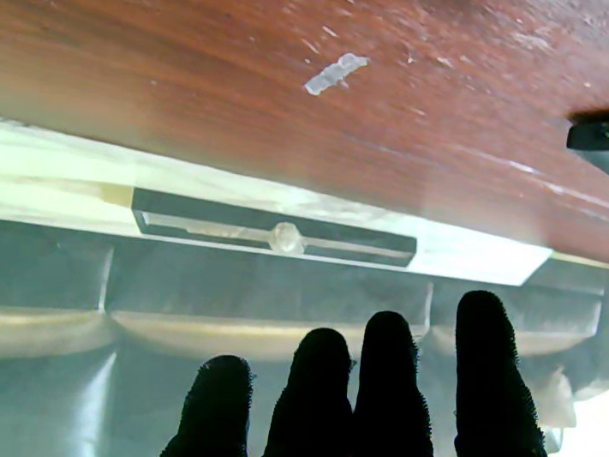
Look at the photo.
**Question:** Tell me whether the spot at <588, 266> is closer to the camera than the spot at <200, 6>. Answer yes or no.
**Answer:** no

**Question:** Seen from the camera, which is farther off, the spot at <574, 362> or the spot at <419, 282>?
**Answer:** the spot at <574, 362>

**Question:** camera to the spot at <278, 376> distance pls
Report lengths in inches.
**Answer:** 23.8in

